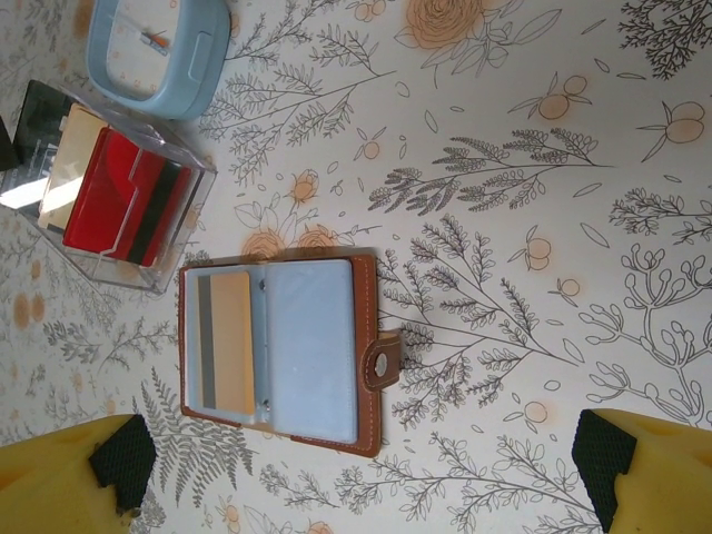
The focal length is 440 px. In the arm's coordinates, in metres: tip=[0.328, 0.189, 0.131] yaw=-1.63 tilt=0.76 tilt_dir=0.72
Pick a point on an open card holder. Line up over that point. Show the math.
Open card holder: at (318, 350)
Spot straight below the gripper: (508, 361)
Offset right in the picture: about -0.096 m
Offset up in the picture: about 0.000 m
Picture right, in the arm's axes = (cos(yaw), sin(yaw)) = (cos(-1.63), sin(-1.63)) = (-0.059, -0.998)
Picture up, in the arm's axes = (-sin(yaw), cos(yaw)) = (0.998, -0.059)
Move = offset right * picture right + offset up * picture up = -0.096 * (-0.059, -0.998) + 0.000 * (0.998, -0.059) = (0.006, 0.096) m
Goal = tip + move = (0.328, 0.189) + (0.006, 0.096) = (0.334, 0.285) m
Length of the move = sqrt(0.006^2 + 0.096^2) = 0.096 m
Lined up before moving (within 0.02 m)? 0.096 >= 0.02, so no
